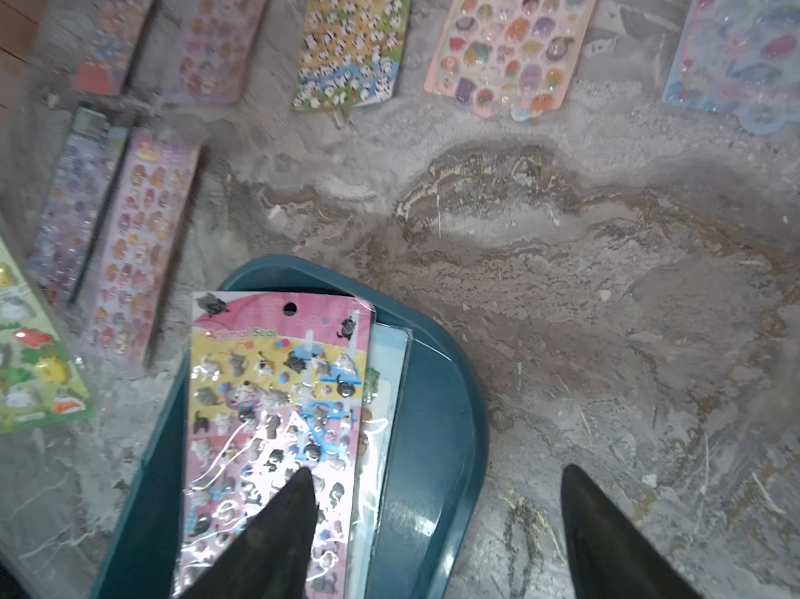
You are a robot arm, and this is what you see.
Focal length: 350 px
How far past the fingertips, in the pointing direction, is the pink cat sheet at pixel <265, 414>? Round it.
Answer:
Around 9 cm forward.
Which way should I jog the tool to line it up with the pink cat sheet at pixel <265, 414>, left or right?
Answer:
Should be left.
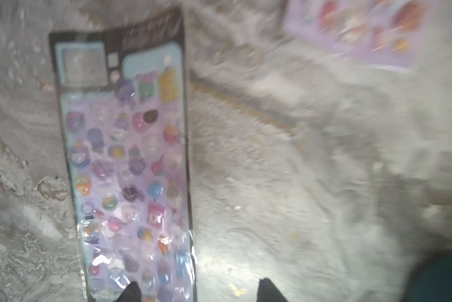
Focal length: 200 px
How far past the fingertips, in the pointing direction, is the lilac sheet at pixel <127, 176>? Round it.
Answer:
Around 7 cm forward.
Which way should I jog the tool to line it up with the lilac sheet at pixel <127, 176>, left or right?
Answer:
Should be left.
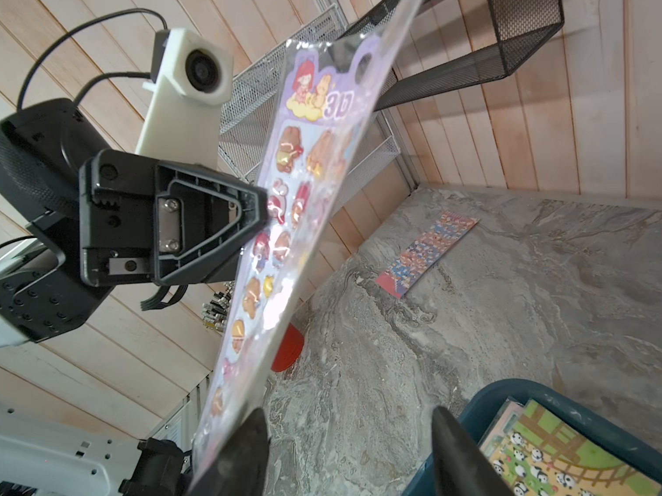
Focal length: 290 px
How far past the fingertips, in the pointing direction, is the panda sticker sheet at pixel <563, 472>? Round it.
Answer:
Around 8 cm forward.
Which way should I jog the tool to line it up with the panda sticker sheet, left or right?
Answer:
Should be right.
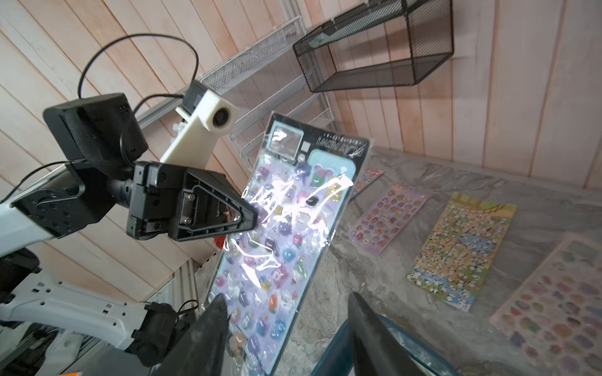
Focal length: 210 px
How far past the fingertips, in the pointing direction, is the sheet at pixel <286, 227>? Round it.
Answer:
Around 8 cm forward.
